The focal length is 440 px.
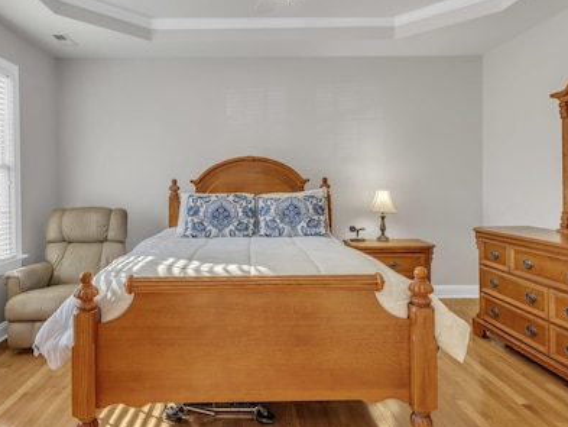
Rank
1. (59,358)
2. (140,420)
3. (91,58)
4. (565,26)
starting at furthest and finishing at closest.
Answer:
(91,58)
(565,26)
(140,420)
(59,358)

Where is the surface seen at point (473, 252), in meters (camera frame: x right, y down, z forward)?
(1.89, 0.38, 4.66)

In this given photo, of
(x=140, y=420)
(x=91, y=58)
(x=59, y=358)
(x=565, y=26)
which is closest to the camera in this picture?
(x=59, y=358)

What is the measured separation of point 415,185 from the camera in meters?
4.55

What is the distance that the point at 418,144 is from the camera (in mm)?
4523

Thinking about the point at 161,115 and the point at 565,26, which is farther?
the point at 161,115

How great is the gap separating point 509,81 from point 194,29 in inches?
114

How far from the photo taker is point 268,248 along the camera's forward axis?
2922 millimetres

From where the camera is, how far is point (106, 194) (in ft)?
14.0

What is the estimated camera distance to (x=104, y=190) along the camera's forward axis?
425 centimetres

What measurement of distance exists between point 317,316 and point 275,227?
64.0 inches

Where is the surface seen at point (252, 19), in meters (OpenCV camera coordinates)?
(-0.28, -1.69, 3.73)

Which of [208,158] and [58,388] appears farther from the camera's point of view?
[208,158]

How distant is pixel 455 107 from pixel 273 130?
73.0 inches

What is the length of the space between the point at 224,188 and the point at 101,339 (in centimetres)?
242

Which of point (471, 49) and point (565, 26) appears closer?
point (565, 26)

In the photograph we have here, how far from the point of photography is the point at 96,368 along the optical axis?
1.90 meters

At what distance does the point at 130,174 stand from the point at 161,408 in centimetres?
250

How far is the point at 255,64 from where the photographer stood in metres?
4.31

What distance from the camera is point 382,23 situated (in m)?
3.91

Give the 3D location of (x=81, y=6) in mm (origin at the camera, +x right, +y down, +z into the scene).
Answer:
(-1577, -1610, 3210)

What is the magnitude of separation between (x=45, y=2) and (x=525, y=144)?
403 cm

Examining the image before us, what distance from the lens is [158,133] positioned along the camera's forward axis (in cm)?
426
